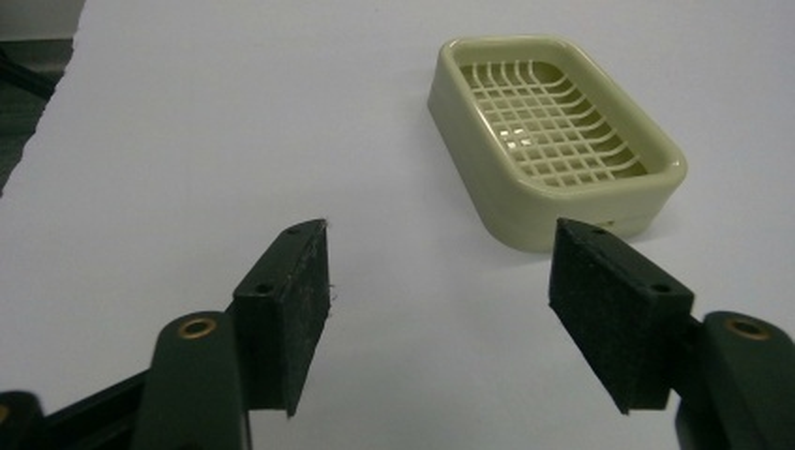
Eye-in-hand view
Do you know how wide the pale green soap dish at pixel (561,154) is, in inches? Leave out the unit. 5.0
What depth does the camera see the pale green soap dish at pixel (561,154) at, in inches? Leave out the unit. 7.6
